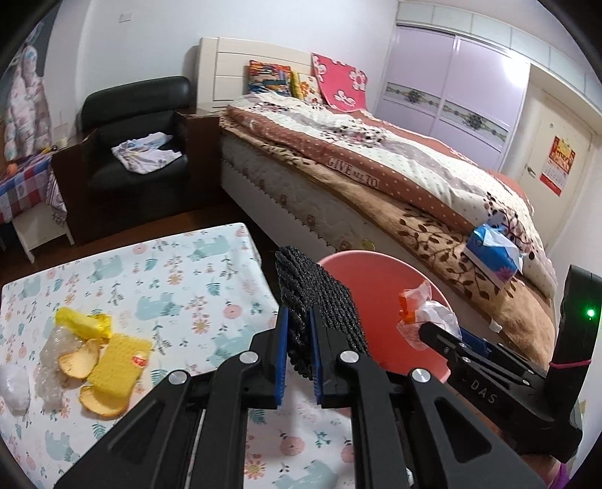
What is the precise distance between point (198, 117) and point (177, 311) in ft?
3.42

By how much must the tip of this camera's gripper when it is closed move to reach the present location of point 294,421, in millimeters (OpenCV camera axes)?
(-5, 123, 50)

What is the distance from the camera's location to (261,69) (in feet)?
4.23

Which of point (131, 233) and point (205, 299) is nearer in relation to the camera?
point (205, 299)

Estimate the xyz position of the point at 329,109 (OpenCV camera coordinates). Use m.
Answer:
(0.228, -1.135, 1.539)

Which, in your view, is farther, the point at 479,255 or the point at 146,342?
the point at 479,255

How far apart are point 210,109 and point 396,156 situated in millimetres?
1426

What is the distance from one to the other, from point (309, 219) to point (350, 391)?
70.3 cm

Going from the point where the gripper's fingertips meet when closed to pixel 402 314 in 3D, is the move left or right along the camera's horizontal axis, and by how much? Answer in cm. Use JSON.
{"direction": "right", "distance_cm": 9.6}

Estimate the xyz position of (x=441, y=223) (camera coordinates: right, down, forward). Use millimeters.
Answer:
(362, -83, 511)

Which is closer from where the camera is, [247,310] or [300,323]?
[300,323]

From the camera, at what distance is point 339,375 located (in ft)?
0.23

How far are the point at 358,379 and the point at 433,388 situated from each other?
0.03 m

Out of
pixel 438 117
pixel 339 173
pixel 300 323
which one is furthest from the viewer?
pixel 438 117

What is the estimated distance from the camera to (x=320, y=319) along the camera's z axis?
0.11 m

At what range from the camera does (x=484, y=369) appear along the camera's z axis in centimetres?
9.1

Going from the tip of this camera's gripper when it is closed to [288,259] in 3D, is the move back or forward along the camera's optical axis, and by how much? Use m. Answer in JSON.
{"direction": "forward", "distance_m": 0.028}

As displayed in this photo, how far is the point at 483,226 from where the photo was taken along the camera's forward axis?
1.343 feet

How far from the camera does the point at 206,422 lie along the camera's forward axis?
4.4 centimetres

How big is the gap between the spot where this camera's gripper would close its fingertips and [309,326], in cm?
1.7

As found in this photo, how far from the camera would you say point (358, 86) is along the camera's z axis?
6.435 ft

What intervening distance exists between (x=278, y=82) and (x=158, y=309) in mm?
1823

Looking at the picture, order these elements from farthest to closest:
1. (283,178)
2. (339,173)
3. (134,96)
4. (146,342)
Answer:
1. (134,96)
2. (283,178)
3. (339,173)
4. (146,342)

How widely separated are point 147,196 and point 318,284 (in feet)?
3.76

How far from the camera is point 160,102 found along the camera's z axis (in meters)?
1.06

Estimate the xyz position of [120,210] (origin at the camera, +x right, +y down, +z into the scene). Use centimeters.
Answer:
(-88.9, -22.6, 88.3)

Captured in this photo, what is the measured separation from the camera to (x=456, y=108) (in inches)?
68.24
